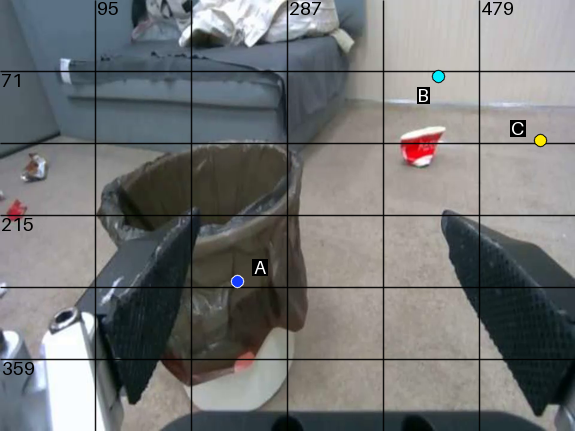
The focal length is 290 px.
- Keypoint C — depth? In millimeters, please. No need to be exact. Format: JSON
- {"value_mm": 1015}
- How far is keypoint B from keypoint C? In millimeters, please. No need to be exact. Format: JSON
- {"value_mm": 490}
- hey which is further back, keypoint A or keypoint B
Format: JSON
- {"value": "keypoint B"}
